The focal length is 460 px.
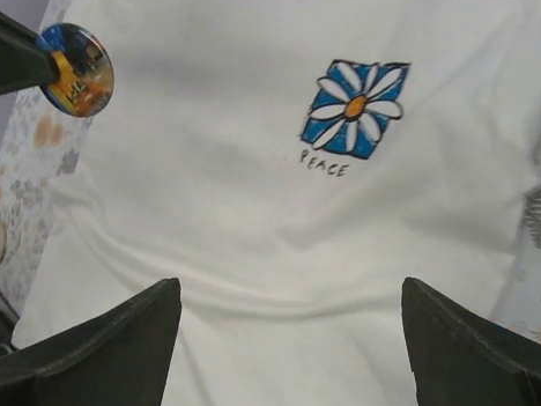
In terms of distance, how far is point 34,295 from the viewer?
1.868 feet

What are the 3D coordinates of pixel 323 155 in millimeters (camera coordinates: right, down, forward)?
(40, -35, 340)

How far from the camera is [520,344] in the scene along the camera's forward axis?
86 millimetres

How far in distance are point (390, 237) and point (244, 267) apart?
127mm

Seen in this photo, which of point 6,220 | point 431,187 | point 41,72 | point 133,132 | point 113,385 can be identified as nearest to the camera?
point 113,385

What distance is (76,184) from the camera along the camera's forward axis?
1.800 ft

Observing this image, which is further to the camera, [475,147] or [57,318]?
[57,318]

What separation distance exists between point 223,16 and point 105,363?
0.407 m

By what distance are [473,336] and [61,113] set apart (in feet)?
2.062

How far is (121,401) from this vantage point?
0.325 feet

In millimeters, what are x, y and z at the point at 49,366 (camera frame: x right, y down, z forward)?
(-37, 28, 77)

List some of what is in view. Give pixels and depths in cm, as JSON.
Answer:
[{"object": "white T-shirt", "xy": [271, 214], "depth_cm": 36.1}]

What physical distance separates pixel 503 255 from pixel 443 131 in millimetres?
78

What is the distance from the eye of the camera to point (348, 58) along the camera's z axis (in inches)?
13.57

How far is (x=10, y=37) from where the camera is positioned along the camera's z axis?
0.737 feet

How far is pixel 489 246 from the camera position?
0.252 meters

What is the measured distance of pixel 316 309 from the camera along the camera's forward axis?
316mm

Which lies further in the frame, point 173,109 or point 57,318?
point 57,318
